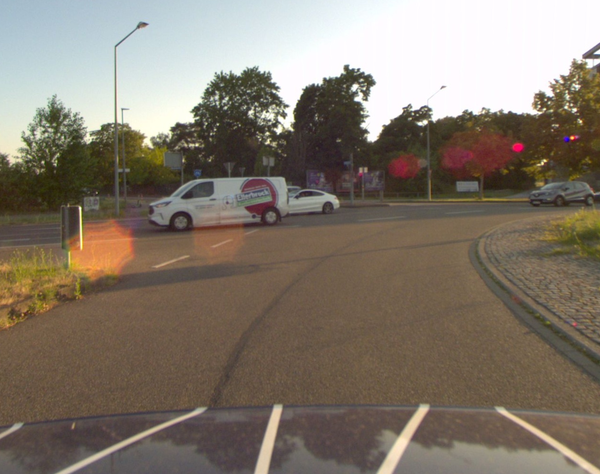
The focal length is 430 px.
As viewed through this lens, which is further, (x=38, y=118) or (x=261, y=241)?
(x=38, y=118)

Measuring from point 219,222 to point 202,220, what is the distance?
661mm

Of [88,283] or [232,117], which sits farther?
[232,117]

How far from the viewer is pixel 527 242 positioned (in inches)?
424

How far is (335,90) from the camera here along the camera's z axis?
1909 inches

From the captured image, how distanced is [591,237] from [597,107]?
126 ft

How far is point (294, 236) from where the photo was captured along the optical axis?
14053mm

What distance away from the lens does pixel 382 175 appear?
57288mm

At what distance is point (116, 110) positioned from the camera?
2287cm

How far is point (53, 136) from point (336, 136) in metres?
35.5

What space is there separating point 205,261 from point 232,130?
2546 inches

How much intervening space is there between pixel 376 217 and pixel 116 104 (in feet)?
50.2

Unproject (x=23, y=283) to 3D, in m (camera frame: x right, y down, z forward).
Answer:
(-4.24, 0.70, 6.52)

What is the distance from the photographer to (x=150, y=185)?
7646 cm

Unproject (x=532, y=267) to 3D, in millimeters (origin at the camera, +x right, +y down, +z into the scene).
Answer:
(4027, 511, 7904)

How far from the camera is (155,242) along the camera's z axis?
13.2 meters

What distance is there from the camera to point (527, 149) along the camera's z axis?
4281 cm

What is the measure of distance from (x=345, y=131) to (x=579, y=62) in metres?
23.9

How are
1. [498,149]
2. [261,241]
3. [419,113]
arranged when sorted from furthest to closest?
[419,113]
[498,149]
[261,241]

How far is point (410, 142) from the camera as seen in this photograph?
220 ft

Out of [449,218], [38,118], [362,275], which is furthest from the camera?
[38,118]

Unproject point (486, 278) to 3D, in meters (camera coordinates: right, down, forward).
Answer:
(3.00, 0.64, 7.35)

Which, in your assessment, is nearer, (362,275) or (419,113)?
(362,275)
